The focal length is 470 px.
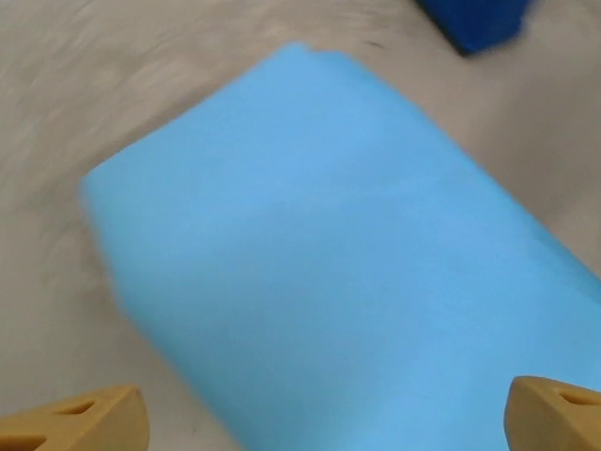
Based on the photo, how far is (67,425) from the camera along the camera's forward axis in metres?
0.075

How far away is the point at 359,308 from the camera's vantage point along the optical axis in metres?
0.181

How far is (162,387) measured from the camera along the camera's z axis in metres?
0.233

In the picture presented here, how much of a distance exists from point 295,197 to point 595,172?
0.242 metres

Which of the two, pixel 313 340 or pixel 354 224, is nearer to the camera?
pixel 313 340

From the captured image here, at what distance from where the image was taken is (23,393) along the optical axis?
22.7 centimetres

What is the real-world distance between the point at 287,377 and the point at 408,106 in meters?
0.142

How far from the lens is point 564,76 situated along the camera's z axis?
0.353m

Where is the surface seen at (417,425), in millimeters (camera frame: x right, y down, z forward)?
(43, 72, 165)

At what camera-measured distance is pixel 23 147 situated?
284 millimetres

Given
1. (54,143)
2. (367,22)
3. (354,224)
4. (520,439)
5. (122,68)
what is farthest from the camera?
(367,22)

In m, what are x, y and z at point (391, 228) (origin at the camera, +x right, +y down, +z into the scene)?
(0.039, 0.001, 0.196)

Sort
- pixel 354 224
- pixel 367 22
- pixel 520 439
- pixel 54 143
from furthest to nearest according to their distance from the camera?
pixel 367 22, pixel 54 143, pixel 354 224, pixel 520 439

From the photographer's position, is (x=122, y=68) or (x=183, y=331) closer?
(x=183, y=331)

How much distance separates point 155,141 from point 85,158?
10.1 centimetres

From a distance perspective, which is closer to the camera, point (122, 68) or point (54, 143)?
point (54, 143)

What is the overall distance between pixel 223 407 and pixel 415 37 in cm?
30.5

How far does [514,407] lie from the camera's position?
0.291 ft

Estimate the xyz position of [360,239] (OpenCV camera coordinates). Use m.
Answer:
(0.025, 0.006, 0.193)

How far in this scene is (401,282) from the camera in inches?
7.34

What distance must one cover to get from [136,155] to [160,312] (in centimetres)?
7.1

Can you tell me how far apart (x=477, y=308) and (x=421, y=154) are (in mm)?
74

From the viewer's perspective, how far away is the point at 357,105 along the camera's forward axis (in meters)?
0.222
